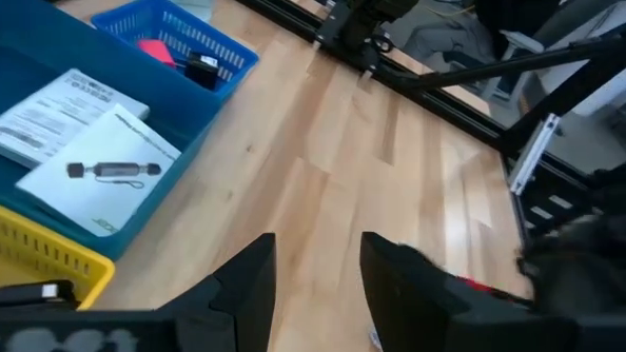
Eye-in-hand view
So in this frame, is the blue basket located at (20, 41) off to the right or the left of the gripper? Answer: left
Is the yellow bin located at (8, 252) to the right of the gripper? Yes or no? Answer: no
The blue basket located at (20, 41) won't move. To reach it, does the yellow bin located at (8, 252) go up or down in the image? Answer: up
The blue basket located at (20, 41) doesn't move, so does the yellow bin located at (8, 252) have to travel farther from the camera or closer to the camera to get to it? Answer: farther
